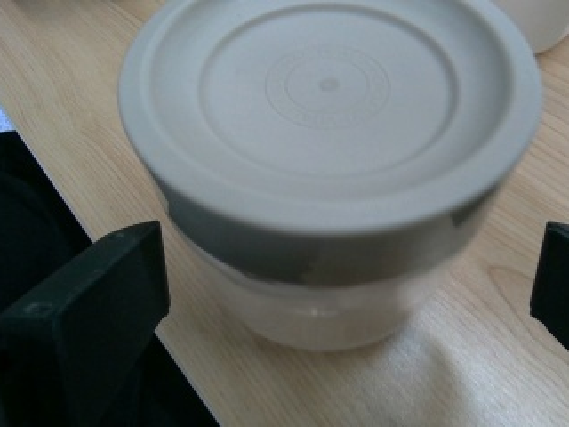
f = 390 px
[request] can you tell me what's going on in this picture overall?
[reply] a round container with a flat lid is sitting on a table, with a gripper's jaws on either side of it. part of a pale object shows in the top right corner, and there's a dark area past the table edge on the left.
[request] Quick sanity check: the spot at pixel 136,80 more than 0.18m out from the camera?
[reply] No.
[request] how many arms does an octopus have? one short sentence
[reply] an octopus has eight arms.
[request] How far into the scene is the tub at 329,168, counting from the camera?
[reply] Approx. 0.066m.
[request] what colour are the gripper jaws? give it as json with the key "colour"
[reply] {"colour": "black"}
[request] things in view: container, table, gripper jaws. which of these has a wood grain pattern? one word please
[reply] table
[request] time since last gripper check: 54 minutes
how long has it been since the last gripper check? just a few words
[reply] 54 minutes
